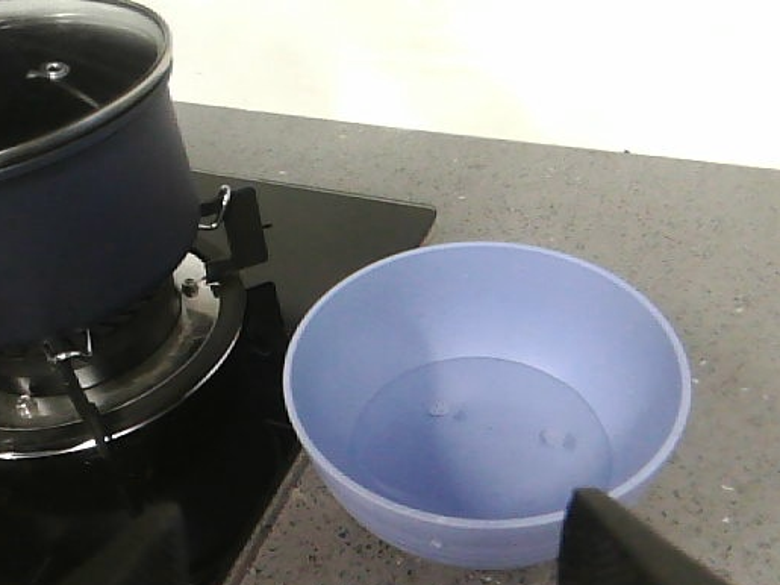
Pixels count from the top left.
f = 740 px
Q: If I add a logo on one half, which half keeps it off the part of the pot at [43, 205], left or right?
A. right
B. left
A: A. right
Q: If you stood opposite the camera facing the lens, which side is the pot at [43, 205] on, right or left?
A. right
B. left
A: A. right
